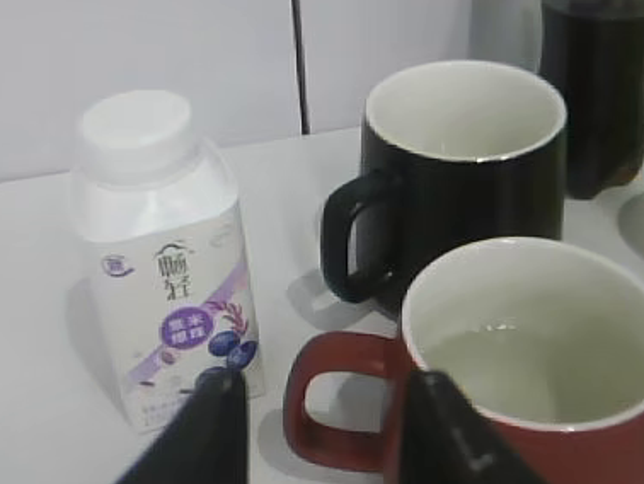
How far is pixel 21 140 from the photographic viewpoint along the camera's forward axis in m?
0.46

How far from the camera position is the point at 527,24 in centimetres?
48.8

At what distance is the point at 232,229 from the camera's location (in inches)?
11.24

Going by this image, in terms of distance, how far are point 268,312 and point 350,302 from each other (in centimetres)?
4.7

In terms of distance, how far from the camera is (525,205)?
0.33m

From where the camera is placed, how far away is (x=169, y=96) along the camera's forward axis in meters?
0.29

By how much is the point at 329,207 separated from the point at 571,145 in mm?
160

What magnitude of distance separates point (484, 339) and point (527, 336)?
0.01 metres

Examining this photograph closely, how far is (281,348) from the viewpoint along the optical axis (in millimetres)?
356

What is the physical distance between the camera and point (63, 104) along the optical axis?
0.45 m

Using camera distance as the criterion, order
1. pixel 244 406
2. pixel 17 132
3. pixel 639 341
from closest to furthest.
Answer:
pixel 244 406, pixel 639 341, pixel 17 132

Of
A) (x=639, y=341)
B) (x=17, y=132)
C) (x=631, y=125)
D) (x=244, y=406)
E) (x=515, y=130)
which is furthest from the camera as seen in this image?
(x=17, y=132)

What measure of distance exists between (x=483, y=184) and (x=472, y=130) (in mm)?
65

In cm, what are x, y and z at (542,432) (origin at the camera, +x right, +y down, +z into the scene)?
(5.6, 4.8, 21.6)

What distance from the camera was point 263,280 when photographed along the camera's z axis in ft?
1.28

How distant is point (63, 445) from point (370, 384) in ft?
0.40

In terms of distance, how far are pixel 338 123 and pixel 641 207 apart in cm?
17.4

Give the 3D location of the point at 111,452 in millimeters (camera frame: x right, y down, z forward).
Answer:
(-79, 79, 318)

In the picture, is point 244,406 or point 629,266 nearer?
point 244,406

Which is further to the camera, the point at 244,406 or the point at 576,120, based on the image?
the point at 576,120

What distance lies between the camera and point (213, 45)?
1.470 feet

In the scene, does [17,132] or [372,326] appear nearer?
[372,326]

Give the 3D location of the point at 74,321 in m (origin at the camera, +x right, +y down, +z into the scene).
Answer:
(-0.111, 0.035, 0.374)
